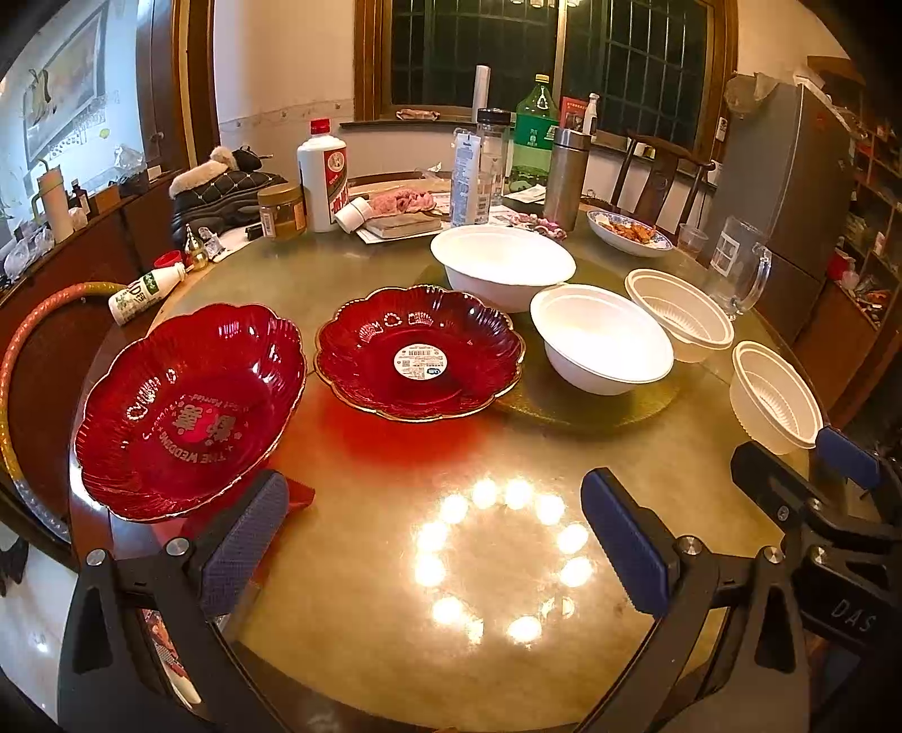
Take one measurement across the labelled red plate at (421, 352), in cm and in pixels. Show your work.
Real span ≈ 16.0 cm
Opposite edges: (317, 353), (524, 353)
Apparent span = 524 - 317 = 207 px
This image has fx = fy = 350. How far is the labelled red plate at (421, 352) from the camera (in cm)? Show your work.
Distance = focal length · real span / apparent span = 350 · 16.0 / 207 = 27.1 cm
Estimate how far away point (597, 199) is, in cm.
80.1
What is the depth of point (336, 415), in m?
0.28
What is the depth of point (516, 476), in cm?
25.1
